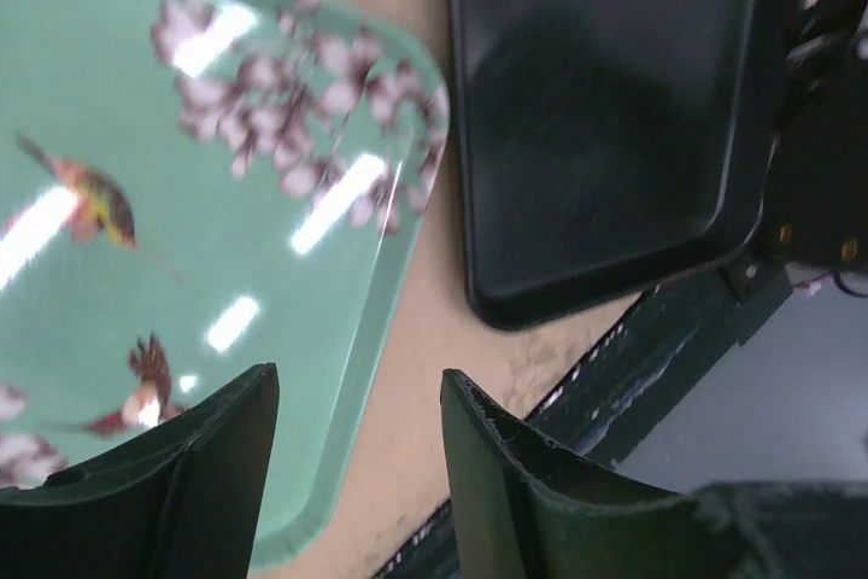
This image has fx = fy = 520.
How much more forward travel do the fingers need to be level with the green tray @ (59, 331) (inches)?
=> approx. 2.4 inches
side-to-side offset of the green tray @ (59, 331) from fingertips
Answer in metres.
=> 0.139 metres to the left
